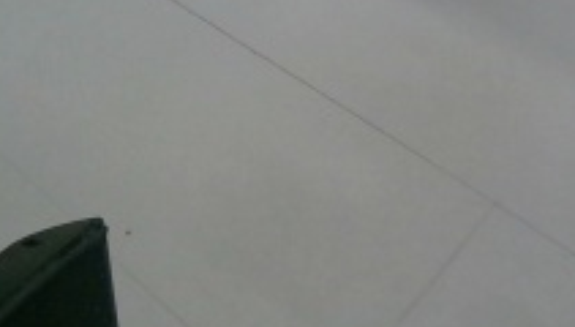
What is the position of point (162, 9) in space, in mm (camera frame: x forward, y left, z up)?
(260, 51, 64)

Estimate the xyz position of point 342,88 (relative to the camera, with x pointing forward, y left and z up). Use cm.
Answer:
(22.1, -2.1, 2.7)

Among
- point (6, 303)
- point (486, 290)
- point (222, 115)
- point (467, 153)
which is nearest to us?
point (6, 303)

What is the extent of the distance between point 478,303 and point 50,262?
5.14 inches

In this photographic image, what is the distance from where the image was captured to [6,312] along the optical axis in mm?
69

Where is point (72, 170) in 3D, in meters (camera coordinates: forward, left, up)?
(0.225, 0.077, -0.003)

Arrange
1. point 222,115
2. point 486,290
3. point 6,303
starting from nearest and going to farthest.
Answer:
point 6,303
point 486,290
point 222,115

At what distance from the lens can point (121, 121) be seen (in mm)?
233

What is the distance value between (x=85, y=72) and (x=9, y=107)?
0.105ft

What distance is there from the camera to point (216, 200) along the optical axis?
0.21 m

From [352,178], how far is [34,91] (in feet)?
0.44

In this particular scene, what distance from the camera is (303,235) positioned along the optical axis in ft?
0.64

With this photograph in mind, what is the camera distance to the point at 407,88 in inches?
8.50

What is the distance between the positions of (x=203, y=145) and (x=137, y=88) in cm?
4.1

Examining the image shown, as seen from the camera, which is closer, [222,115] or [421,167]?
[421,167]

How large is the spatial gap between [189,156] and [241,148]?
1.9cm

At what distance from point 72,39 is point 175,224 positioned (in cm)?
10.4

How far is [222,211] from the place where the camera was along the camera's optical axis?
0.20m

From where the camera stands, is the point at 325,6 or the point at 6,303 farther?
the point at 325,6

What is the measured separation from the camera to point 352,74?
0.22 metres

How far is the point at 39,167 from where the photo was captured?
0.23 metres

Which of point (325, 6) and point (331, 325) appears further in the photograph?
point (325, 6)

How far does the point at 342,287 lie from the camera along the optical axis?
182 mm
